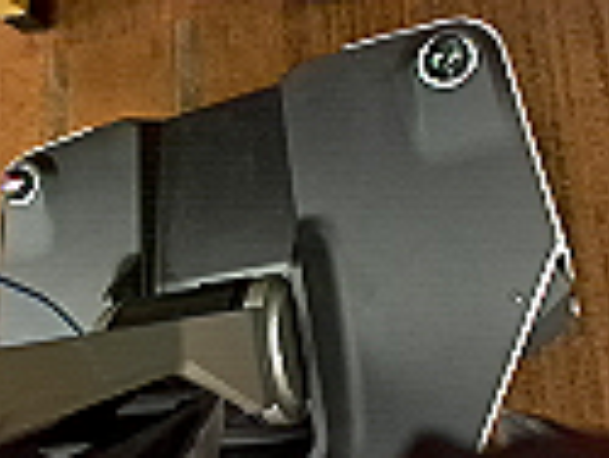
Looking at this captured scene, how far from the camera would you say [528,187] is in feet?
1.28

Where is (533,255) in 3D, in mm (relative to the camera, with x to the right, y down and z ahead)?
(196, 23, 375)

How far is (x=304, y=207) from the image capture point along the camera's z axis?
440 mm

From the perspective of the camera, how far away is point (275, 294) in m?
0.35

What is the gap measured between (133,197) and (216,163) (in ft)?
0.34

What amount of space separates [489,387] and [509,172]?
187 millimetres

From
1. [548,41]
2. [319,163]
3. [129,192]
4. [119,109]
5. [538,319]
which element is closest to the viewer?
[538,319]

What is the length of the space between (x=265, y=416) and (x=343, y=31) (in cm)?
64.6

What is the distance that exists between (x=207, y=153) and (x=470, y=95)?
0.998 feet

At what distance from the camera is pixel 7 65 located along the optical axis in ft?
3.21

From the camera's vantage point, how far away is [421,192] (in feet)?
1.35

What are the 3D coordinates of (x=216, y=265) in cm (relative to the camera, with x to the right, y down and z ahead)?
(-9.7, 4.1, 48.9)

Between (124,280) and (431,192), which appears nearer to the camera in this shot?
(431,192)

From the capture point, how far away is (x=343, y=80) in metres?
0.45

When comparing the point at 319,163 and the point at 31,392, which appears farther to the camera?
the point at 319,163

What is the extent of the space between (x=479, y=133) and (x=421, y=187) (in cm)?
7.3

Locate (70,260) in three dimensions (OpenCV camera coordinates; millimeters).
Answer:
(-277, 38, 522)

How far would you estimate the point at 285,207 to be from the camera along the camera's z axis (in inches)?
18.94

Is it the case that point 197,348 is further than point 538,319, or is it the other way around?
point 538,319

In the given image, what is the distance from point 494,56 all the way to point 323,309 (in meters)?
0.28

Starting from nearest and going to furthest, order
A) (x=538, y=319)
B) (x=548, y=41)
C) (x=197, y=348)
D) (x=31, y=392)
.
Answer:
(x=31, y=392) → (x=197, y=348) → (x=538, y=319) → (x=548, y=41)

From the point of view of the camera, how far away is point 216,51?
32.38 inches

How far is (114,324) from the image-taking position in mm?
364
